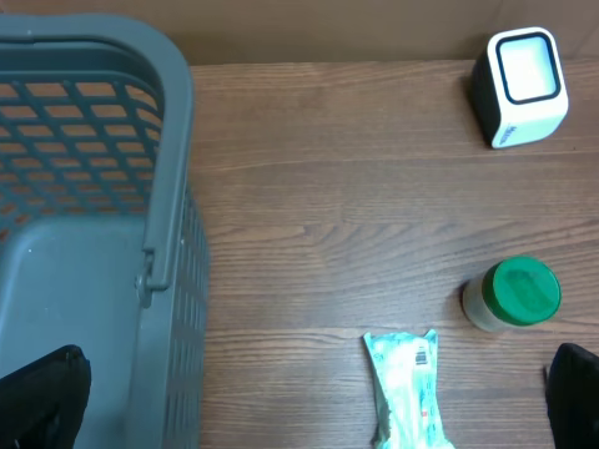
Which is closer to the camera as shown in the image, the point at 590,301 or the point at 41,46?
the point at 41,46

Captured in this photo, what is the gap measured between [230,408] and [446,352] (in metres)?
0.242

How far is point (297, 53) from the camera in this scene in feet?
1.913

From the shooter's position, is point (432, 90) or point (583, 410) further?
point (432, 90)

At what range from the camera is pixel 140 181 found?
1.345ft

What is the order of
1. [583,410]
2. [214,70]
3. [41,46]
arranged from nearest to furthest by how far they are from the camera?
[583,410]
[41,46]
[214,70]

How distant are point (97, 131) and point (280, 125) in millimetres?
266

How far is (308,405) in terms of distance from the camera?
0.428 m

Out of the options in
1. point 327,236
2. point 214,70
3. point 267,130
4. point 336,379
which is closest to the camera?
point 336,379

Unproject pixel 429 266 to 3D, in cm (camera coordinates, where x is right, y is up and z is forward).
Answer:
(15.5, -5.0, 48.0)

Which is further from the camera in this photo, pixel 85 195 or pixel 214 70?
pixel 214 70

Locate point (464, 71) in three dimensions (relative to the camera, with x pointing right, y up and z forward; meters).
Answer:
(0.239, 0.221, 0.579)

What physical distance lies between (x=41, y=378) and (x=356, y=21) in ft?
1.834

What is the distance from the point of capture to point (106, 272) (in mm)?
474

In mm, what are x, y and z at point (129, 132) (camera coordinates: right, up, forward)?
(-163, 88, 389)

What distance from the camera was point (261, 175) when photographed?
52.5 cm

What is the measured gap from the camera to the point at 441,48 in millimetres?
573

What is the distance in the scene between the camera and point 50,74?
10.83 inches

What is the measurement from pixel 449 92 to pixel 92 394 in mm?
582

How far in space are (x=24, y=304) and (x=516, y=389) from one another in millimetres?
555

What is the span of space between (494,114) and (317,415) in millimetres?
414

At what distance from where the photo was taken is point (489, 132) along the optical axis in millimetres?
520

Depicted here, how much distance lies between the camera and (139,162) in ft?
1.407
